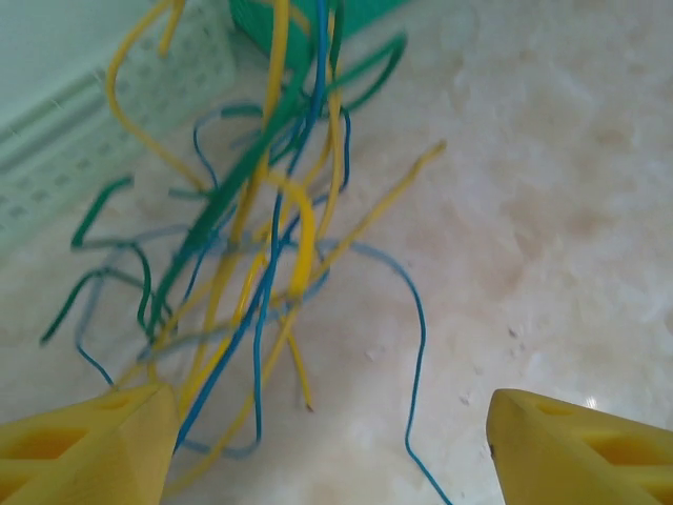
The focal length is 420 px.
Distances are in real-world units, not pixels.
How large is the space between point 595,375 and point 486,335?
60 millimetres

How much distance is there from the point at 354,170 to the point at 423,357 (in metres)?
0.122

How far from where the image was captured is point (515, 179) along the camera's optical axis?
26.3 cm

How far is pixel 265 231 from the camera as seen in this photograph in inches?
9.90

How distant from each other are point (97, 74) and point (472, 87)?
234 mm

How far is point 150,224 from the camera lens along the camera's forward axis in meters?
0.255

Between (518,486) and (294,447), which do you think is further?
(294,447)

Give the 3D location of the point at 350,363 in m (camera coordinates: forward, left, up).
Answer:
(0.225, -0.011, -0.058)

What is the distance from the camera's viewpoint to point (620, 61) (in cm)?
29.6

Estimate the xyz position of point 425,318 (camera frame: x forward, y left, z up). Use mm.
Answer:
(233, -54, -35)

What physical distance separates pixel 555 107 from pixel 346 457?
0.262 meters

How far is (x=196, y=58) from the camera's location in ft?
0.807

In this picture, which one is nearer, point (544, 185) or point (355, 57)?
point (544, 185)

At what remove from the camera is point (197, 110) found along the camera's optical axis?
0.282 meters

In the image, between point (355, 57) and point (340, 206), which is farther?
point (355, 57)

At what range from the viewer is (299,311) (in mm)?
235

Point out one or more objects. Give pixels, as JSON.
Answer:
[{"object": "cables", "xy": [273, 242]}]

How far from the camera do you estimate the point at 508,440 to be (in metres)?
0.085
